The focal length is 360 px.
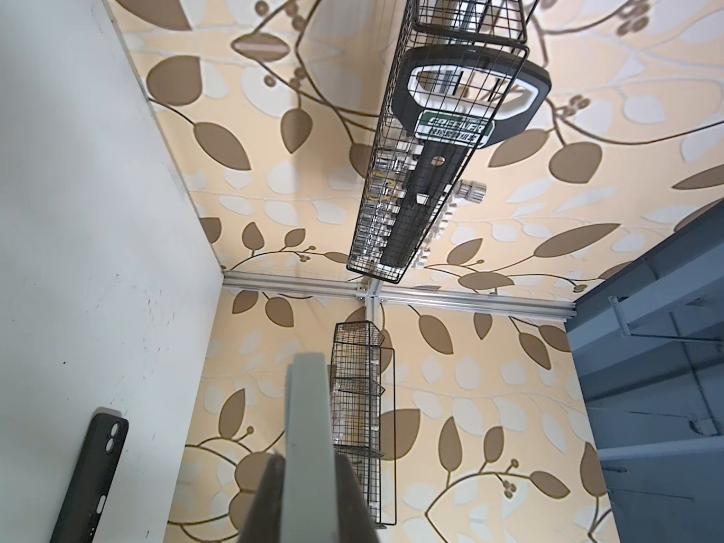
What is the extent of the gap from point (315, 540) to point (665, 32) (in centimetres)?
61.4

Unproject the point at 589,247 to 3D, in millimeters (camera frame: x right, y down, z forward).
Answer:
(469, -47, 828)

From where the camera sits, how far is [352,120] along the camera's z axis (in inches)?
21.65

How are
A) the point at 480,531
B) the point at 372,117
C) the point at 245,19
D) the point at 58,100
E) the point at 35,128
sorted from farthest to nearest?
the point at 480,531
the point at 372,117
the point at 245,19
the point at 58,100
the point at 35,128

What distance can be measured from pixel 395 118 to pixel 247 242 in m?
0.557

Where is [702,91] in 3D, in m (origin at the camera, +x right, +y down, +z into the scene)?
(0.430, -0.217, 0.530)

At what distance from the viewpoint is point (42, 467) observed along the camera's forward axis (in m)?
0.317

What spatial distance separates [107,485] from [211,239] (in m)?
0.521

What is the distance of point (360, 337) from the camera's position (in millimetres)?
891

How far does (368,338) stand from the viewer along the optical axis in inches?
34.14

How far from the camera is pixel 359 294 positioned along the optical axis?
3.211 ft

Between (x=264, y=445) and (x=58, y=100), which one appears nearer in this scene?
(x=58, y=100)

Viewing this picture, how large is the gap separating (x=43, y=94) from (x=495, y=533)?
3.316 ft

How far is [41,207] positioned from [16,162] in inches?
1.71

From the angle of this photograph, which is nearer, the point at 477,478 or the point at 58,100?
the point at 58,100

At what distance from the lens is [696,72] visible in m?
0.508

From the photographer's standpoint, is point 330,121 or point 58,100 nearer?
point 58,100

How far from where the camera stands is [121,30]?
42.1cm

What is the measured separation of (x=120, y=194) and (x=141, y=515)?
492mm

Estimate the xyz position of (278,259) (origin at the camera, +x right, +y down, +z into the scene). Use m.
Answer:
(-0.221, -0.028, 0.893)

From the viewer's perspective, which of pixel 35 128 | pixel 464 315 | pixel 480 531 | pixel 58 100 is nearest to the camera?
pixel 35 128

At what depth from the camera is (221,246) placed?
2.746 feet

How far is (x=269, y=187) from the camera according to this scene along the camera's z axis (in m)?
0.672
